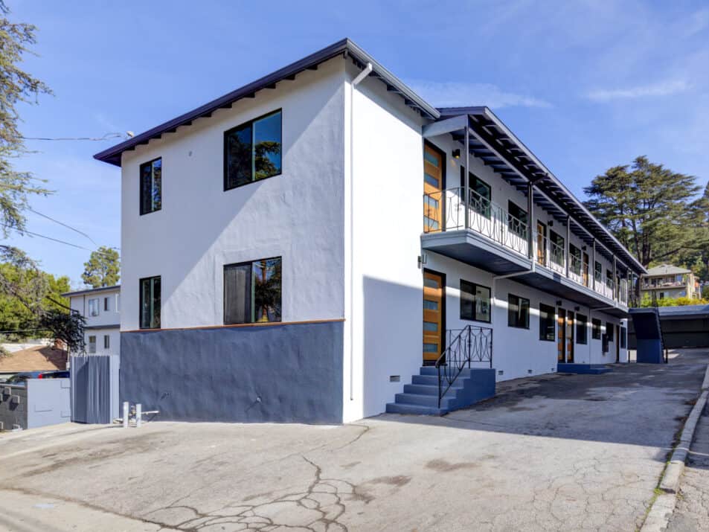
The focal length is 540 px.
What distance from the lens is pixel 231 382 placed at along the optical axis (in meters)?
11.7

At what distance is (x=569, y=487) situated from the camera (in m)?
5.33

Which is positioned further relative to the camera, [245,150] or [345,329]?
[245,150]

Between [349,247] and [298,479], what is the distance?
15.3 feet

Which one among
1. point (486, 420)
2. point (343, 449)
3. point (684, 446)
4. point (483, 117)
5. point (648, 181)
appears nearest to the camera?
point (684, 446)

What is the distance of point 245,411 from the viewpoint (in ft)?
37.1

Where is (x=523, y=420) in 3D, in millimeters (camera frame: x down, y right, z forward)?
(2555, 2790, 8887)

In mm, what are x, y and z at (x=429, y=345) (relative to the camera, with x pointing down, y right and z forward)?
(1806, 1707, 12248)

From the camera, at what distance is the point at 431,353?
12.3 meters

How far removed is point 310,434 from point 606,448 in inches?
181

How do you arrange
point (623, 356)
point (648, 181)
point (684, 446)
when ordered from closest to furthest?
point (684, 446), point (623, 356), point (648, 181)

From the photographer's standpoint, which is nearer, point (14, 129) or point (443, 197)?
point (443, 197)

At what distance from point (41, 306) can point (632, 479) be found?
17688 millimetres

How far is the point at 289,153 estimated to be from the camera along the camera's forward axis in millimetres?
11218

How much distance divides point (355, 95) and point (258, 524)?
7860 millimetres

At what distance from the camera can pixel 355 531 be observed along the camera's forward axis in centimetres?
480

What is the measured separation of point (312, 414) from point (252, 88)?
6.86m

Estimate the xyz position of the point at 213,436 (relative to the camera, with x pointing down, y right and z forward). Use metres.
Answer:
(3.07, -2.53, 9.79)

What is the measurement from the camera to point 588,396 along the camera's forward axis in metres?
11.4

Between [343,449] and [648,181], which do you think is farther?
[648,181]

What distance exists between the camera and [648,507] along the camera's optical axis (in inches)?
185

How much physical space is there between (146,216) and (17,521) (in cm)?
1014

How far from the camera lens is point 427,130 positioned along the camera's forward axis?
12334 mm
